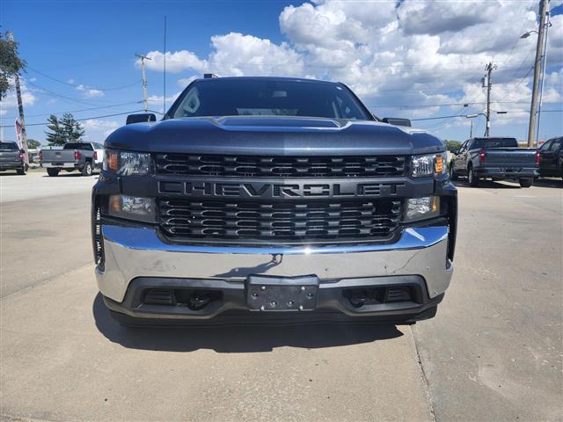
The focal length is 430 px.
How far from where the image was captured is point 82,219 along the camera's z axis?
26.0 feet

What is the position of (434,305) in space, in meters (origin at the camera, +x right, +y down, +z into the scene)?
(0.93, 0.58, 2.65)

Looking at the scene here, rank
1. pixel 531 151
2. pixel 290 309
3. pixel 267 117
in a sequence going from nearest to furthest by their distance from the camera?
pixel 290 309
pixel 267 117
pixel 531 151

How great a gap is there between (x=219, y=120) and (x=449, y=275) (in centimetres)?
169

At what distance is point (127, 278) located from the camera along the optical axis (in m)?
2.35

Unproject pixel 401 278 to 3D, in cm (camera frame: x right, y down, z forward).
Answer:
(67, 37, 241)

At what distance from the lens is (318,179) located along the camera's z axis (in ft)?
7.64

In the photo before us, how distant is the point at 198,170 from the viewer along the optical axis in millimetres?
2324

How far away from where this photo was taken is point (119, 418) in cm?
218

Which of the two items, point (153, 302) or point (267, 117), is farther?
point (267, 117)

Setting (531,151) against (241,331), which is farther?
(531,151)

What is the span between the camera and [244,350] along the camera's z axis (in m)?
2.85

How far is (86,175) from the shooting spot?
23000 mm

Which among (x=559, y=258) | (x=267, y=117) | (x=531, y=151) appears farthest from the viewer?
(x=531, y=151)

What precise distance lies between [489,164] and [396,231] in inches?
534

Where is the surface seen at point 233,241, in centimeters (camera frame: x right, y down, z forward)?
(-26, 16, 234)

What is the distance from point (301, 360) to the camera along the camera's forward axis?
2.75 metres

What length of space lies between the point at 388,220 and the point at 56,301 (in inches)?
114

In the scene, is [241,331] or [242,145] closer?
[242,145]

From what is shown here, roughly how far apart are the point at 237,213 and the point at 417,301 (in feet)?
3.79

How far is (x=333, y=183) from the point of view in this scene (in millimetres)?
2342

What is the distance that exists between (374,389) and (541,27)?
29501 millimetres

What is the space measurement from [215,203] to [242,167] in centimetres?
24
